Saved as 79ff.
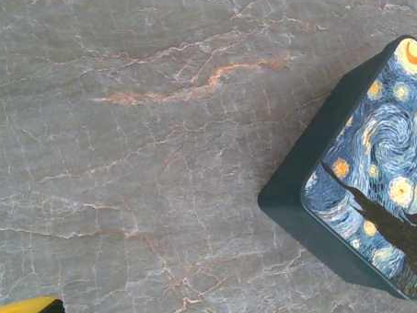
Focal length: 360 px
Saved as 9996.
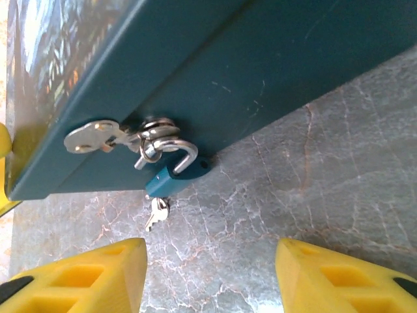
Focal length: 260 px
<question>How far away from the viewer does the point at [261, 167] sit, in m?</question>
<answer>The camera sees the point at [261, 167] at a depth of 0.109 meters.</answer>
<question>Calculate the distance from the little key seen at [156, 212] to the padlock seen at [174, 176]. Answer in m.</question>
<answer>In the real scene, the little key seen at [156, 212] and the padlock seen at [174, 176] are separated by 0.058 meters, point to point.</answer>
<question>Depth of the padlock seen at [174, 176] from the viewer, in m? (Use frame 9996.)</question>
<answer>The depth of the padlock seen at [174, 176] is 0.112 meters.</answer>
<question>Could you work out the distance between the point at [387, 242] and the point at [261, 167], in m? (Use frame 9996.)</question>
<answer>The actual distance between the point at [387, 242] and the point at [261, 167] is close to 0.050 meters.</answer>
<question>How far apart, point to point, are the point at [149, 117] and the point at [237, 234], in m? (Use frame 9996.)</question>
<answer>The distance from the point at [149, 117] to the point at [237, 234] is 0.067 meters.</answer>
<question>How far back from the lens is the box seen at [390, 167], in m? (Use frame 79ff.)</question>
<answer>The z-distance from the camera to the box seen at [390, 167] is 0.254 meters.</answer>
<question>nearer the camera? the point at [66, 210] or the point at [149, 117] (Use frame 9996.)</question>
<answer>Looking at the point at [66, 210] and the point at [149, 117], what sits nearer the lens is the point at [149, 117].</answer>
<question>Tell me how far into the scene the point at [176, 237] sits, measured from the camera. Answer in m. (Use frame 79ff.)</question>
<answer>From the lens, the point at [176, 237] is about 0.279 meters away.</answer>
